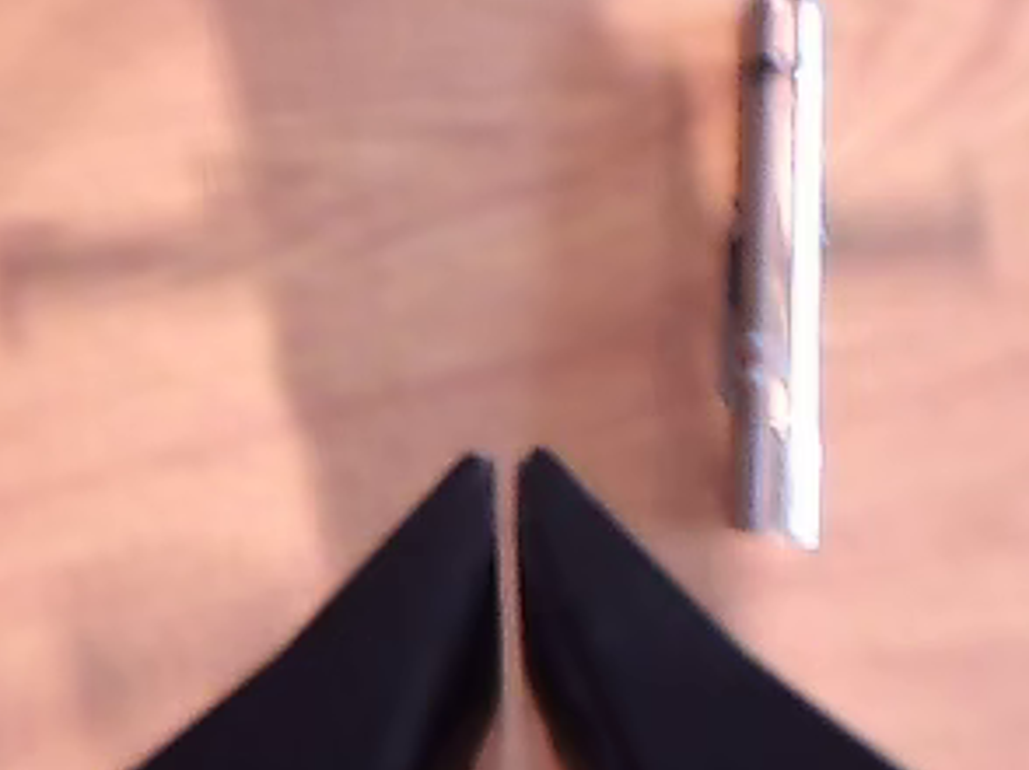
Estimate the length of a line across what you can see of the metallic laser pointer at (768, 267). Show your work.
Real size ≈ 1.8 cm
Endpoints: (734, 267), (821, 268)
Size in pixels = √((821 − 734)² + (268 − 267)²) = 87 px
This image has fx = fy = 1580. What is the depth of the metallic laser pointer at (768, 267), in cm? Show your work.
Depth = focal length × real size ÷ size in pixels = 1580 × 1.8 ÷ 87 = 32.7 cm
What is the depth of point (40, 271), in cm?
34.1
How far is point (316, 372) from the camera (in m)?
0.334
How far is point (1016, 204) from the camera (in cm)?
33.5
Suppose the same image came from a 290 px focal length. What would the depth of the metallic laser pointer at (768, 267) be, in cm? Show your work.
Depth = focal length × real size ÷ size in pixels = 290 × 1.8 ÷ 87 = 6.0 cm
